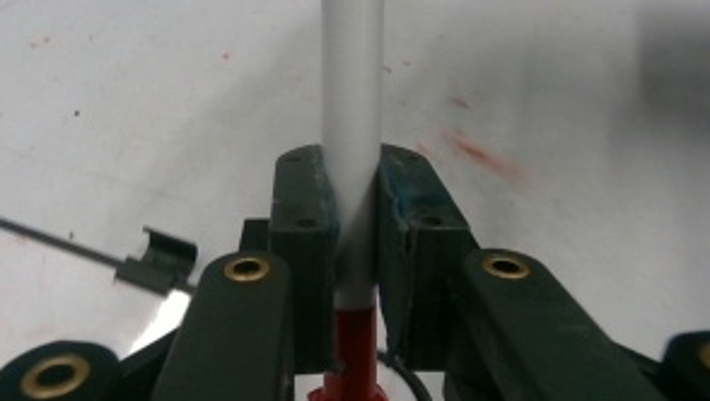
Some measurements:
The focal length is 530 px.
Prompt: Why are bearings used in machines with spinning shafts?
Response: They reduce friction and support the shaft so it can turn smoothly.

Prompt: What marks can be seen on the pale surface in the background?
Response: Reddish smudges and small specks

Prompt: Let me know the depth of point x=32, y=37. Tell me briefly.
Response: The camera is separated from point x=32, y=37 by 22.7cm.

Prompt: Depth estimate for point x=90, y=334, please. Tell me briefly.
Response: Point x=90, y=334 appears at a camera distance of 13.2cm.

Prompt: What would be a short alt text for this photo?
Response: Robot gripper holding a white rod

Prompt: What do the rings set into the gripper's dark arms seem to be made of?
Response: They seem to be made of a brass-coloured metal.

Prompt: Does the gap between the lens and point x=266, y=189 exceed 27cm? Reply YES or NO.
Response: NO.

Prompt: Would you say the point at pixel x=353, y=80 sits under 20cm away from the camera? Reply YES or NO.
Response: YES.

